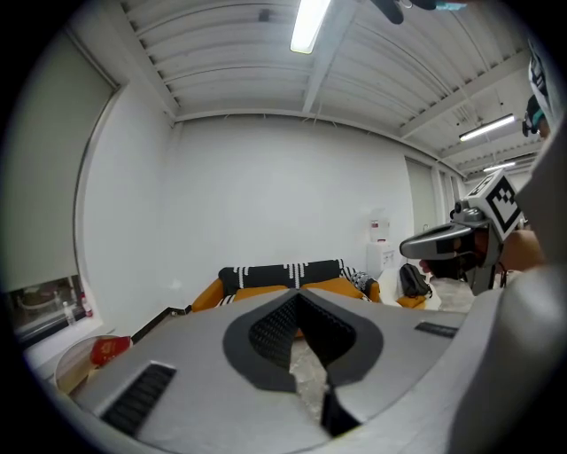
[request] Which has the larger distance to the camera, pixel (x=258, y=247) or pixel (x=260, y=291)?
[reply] pixel (x=258, y=247)
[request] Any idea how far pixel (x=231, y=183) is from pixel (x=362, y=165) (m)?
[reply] approximately 1.85 meters
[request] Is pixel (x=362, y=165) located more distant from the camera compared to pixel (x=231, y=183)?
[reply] yes
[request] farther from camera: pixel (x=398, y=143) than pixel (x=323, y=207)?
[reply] yes
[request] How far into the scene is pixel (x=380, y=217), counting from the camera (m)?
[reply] approximately 1.51 meters
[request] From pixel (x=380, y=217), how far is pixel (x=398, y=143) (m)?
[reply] approximately 1.87 meters
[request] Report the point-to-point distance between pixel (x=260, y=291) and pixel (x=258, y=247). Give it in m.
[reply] approximately 0.49 meters
